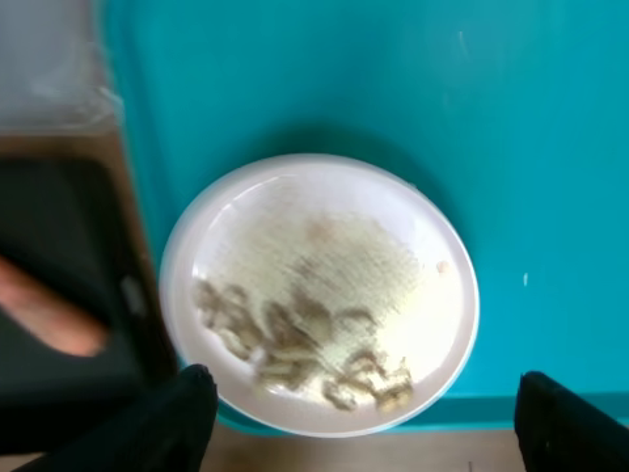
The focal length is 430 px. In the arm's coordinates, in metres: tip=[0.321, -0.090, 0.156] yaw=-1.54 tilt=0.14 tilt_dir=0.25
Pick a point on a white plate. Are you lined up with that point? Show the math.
White plate: at (337, 185)
Going straight down, the gripper lands at: (374, 210)
Error right in the image: about -0.021 m
Error up in the image: about 0.016 m
Image right, in the arm's axes = (cos(yaw), sin(yaw)) = (cos(-1.54), sin(-1.54)) = (0.031, -1.000)
Image up, in the arm's axes = (-sin(yaw), cos(yaw)) = (1.000, 0.031)
Move = error right * image right + error up * image up = -0.021 * (0.031, -1.000) + 0.016 * (1.000, 0.031) = (0.015, 0.021) m
Goal = tip + move = (0.321, -0.090) + (0.015, 0.021) = (0.336, -0.069) m
Distance to move = sqrt(0.015^2 + 0.021^2) = 0.026 m
Lined up (within 0.02 m)? 0.026 >= 0.02, so no
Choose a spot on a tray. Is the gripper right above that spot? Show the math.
Tray: at (577, 118)
Going straight down, the gripper lands at: (374, 210)
Error right in the image: about 0.110 m
Error up in the image: about 0.052 m
Image right, in the arm's axes = (cos(yaw), sin(yaw)) = (cos(-1.54), sin(-1.54)) = (0.031, -1.000)
Image up, in the arm's axes = (-sin(yaw), cos(yaw)) = (1.000, 0.031)
Move = error right * image right + error up * image up = 0.110 * (0.031, -1.000) + 0.052 * (1.000, 0.031) = (0.055, -0.108) m
Goal = tip + move = (0.321, -0.090) + (0.055, -0.108) = (0.376, -0.198) m
Distance to move = sqrt(0.055^2 + (-0.108)^2) = 0.121 m
Lined up (within 0.02 m)? 0.121 >= 0.02, so no
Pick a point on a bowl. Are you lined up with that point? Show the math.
Bowl: at (239, 249)
Going straight down, the gripper lands at: (374, 210)
Error right in the image: about -0.081 m
Error up in the image: about -0.027 m
Image right, in the arm's axes = (cos(yaw), sin(yaw)) = (cos(-1.54), sin(-1.54)) = (0.031, -1.000)
Image up, in the arm's axes = (-sin(yaw), cos(yaw)) = (1.000, 0.031)
Move = error right * image right + error up * image up = -0.081 * (0.031, -1.000) + (-0.027) * (1.000, 0.031) = (-0.030, 0.080) m
Goal = tip + move = (0.321, -0.090) + (-0.030, 0.080) = (0.291, -0.010) m
Distance to move = sqrt((-0.030)^2 + 0.080^2) = 0.085 m
Lined up (within 0.02 m)? 0.085 >= 0.02, so no
